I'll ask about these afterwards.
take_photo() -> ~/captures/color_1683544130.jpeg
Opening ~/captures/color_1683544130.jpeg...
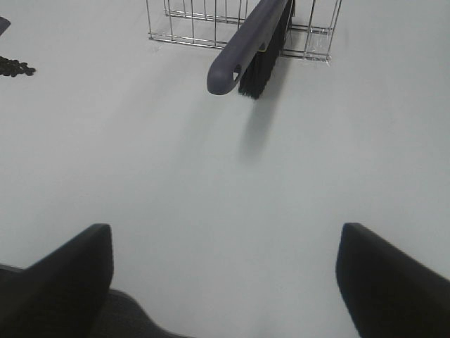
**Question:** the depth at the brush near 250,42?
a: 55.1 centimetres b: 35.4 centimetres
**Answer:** b

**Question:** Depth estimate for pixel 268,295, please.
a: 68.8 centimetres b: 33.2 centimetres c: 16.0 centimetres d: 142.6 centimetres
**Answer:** b

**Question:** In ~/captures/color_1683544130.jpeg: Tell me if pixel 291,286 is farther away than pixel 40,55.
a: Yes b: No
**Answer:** b

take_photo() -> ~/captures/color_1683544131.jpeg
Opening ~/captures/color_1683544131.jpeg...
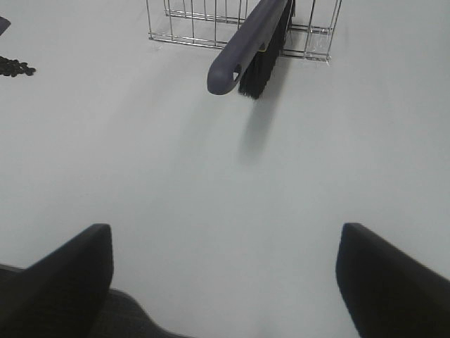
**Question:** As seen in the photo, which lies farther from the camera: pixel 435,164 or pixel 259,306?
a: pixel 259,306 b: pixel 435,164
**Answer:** b

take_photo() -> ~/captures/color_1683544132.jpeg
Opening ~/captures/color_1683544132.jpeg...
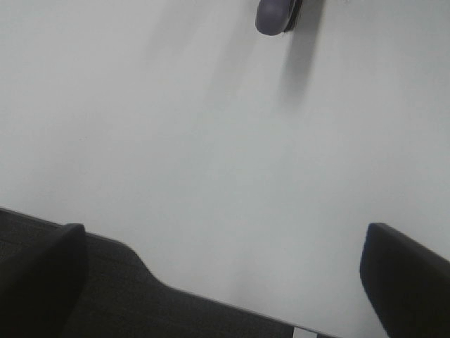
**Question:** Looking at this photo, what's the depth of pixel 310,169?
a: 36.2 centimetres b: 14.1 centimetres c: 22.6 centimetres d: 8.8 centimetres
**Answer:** a

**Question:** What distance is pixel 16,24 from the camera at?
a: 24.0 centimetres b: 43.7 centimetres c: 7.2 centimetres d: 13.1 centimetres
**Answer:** b

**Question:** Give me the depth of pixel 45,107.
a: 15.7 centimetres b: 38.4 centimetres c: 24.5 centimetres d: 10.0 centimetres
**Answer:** b

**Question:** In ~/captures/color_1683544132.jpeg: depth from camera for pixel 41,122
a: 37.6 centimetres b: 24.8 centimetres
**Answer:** a

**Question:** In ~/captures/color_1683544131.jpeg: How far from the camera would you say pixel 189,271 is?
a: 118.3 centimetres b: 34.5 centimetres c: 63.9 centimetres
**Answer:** b

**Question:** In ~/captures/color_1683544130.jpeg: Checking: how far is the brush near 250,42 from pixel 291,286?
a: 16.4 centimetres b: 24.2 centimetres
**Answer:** b

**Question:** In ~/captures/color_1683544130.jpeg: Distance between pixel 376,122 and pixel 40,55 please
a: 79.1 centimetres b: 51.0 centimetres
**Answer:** b

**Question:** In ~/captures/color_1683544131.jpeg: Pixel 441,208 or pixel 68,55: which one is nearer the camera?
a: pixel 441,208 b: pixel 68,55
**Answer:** a

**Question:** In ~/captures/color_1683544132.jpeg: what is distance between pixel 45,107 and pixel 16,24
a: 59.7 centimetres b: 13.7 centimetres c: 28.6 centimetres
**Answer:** b

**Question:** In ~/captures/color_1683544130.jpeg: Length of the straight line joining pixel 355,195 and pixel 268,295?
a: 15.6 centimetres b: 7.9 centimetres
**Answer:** a

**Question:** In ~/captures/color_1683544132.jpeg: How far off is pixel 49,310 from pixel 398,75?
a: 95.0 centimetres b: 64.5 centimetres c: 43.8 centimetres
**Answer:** c

